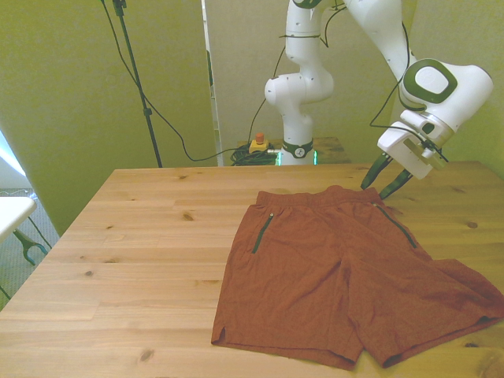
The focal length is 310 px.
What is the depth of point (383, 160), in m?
0.724
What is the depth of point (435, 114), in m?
0.685
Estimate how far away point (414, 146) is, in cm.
71.6
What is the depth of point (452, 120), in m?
0.675
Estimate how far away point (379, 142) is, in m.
0.703
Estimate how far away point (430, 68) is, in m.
0.671
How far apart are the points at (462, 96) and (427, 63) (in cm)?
10.4
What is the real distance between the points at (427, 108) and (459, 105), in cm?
6.3
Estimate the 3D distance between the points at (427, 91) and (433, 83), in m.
0.020
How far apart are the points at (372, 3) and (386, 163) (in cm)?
37.0
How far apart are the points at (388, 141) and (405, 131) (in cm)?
3.9
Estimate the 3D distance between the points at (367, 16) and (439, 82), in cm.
23.1
